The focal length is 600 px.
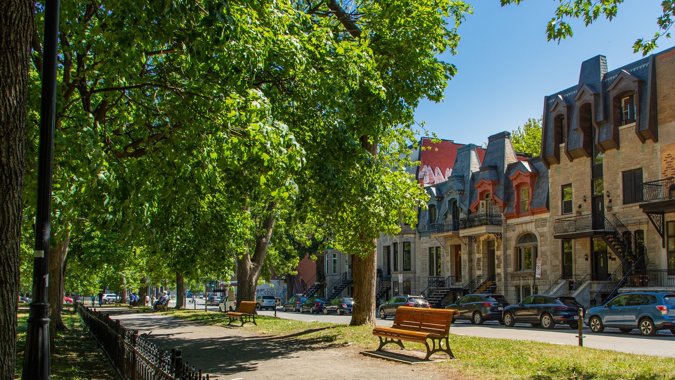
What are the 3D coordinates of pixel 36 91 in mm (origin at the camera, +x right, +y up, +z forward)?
(-3865, 1263, 8078)

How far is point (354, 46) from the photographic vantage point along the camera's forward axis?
13760 mm

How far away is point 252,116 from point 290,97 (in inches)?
157

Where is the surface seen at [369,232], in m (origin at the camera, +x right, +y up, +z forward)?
(0.90, -1.19, 16.72)

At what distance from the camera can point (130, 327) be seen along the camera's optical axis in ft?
84.8

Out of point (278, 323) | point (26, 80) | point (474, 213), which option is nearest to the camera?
point (26, 80)

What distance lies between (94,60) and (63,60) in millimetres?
2027

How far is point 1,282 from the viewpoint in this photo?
398 cm

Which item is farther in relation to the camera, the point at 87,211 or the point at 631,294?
the point at 631,294

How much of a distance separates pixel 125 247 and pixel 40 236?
19429 millimetres

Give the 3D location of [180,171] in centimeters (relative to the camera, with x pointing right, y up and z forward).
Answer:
(-251, 29, 984)

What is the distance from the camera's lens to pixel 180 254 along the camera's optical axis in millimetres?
15141

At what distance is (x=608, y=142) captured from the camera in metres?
33.0

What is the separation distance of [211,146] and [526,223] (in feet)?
108

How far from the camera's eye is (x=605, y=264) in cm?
3320

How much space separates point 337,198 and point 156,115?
4.51 metres

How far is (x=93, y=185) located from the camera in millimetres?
8062

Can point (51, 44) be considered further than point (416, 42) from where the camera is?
No

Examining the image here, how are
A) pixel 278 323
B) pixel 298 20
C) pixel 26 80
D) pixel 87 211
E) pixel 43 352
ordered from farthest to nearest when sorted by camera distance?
pixel 278 323 > pixel 298 20 > pixel 87 211 > pixel 43 352 > pixel 26 80

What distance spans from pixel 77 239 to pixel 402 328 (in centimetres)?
1369

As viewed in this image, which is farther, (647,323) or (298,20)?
(647,323)

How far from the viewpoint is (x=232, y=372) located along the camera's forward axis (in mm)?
11717

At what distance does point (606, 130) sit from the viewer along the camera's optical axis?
33322 mm
